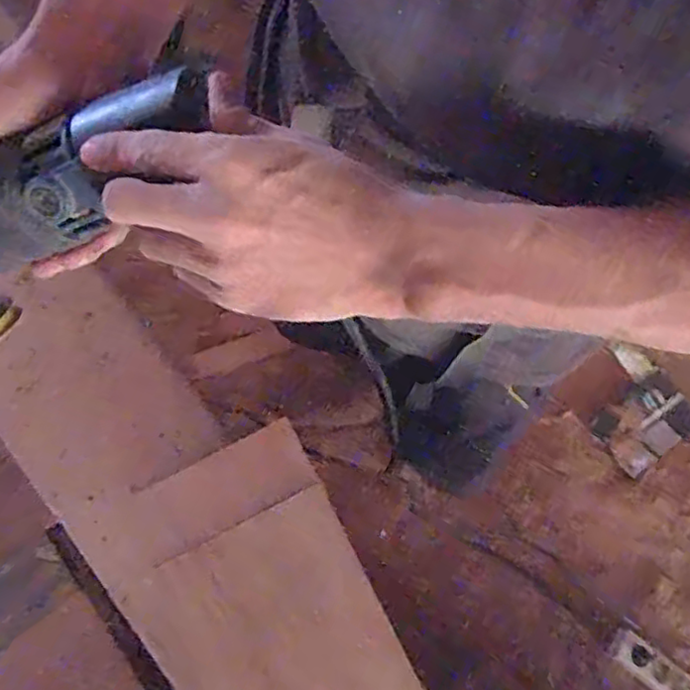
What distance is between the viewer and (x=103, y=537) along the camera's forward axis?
49.4cm

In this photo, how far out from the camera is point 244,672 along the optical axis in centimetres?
46.2

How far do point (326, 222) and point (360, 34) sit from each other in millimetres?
89

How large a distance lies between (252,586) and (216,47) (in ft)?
1.138

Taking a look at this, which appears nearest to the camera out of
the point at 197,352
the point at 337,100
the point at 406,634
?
the point at 337,100

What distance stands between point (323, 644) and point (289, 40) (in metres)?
0.387

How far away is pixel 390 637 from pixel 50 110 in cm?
39.4

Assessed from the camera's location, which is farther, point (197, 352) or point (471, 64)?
point (197, 352)

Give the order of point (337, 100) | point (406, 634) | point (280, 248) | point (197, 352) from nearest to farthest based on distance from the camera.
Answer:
point (280, 248) → point (337, 100) → point (406, 634) → point (197, 352)

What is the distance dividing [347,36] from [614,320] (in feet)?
0.553

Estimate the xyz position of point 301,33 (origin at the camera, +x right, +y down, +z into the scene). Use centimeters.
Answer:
(-2.0, -14.5, 31.2)

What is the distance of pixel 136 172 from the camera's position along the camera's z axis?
0.283 metres

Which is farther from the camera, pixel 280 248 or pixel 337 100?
pixel 337 100

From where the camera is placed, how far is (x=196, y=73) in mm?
320

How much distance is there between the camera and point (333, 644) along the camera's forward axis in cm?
47.1

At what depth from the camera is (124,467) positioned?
518 mm

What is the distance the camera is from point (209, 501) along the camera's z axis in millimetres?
485

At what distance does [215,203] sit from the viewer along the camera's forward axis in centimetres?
26.7

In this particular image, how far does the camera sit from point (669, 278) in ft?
0.859

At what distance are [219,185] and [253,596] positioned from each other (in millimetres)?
314

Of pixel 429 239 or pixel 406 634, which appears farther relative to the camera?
pixel 406 634

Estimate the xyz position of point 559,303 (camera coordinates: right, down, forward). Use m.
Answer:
(0.089, -0.017, 0.277)

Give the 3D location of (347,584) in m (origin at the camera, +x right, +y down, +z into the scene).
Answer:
(0.002, 0.171, 0.480)
